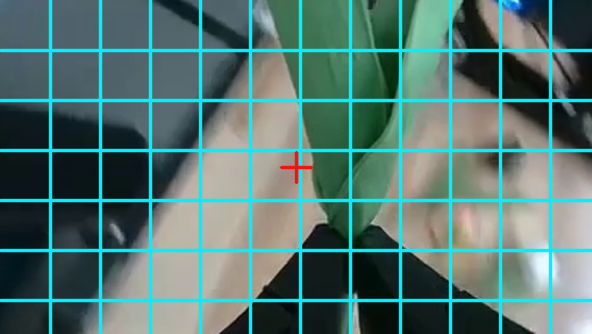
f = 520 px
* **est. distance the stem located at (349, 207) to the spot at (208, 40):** 41.4 centimeters.
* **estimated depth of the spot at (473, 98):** 60.2 centimeters.
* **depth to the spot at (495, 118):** 60.3 centimeters.
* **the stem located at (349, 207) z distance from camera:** 10.3 centimeters.
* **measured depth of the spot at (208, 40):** 48.7 centimeters.
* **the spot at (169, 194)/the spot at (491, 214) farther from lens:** The spot at (491, 214).
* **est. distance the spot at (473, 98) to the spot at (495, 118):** 3.5 centimeters.
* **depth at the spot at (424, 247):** 47.7 centimeters.
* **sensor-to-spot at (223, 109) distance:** 45.8 centimeters.
